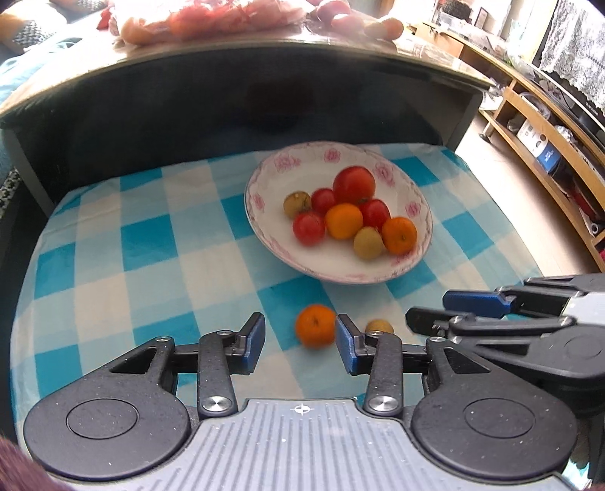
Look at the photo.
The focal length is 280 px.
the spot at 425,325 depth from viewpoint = 15.5 centimeters
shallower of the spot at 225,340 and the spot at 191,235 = the spot at 225,340
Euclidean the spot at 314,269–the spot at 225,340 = 13.5 centimeters
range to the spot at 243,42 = 19.3 centimeters
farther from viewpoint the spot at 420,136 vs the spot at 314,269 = the spot at 420,136
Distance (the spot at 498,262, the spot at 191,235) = 33.7 centimeters
